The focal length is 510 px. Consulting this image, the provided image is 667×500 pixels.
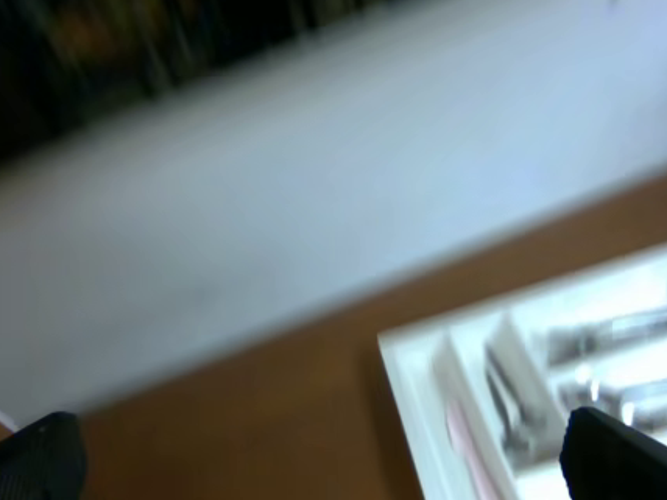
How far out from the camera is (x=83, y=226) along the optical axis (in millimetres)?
633

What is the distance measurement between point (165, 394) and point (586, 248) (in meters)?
0.691

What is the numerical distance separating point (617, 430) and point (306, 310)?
29.90 inches

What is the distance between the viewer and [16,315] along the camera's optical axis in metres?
0.690

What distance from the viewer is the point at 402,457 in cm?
62.2

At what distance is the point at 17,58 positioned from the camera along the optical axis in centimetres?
53.2

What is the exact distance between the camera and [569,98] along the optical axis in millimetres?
697

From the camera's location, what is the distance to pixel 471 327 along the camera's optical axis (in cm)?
67.5

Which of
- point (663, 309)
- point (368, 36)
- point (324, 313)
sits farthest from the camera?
point (324, 313)

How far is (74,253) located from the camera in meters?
0.653

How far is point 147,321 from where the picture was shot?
0.759m

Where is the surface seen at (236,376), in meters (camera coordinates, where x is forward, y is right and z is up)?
(0.785, -0.152, -0.197)

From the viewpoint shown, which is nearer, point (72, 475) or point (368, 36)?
point (72, 475)

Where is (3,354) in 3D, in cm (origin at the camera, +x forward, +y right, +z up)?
(72.8, -48.4, -15.3)

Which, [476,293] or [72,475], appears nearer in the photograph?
[72,475]

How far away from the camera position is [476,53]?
2.038ft

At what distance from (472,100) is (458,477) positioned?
1.535 ft

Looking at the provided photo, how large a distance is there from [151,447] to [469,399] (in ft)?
1.518

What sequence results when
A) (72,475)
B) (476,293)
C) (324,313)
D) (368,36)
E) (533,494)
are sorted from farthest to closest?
(324,313)
(476,293)
(368,36)
(533,494)
(72,475)

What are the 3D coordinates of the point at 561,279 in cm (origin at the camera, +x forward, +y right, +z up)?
(73.8, 33.2, -4.3)

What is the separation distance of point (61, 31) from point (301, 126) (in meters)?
0.277

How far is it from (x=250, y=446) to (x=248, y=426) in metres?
0.031

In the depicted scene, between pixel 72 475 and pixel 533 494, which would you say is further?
pixel 533 494
